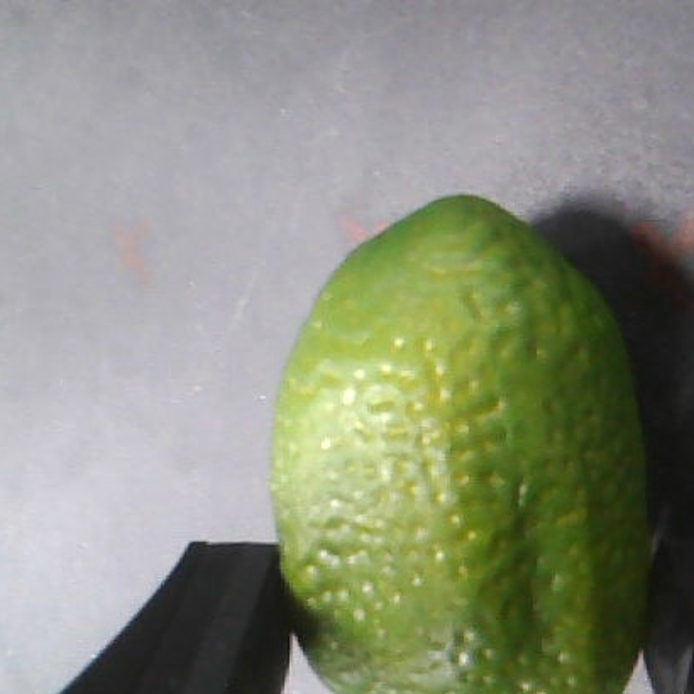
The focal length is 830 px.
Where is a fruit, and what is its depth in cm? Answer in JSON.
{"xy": [459, 466], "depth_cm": 9.5}
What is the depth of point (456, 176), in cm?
14.7
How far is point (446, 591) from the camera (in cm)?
9.8
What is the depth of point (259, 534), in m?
0.199
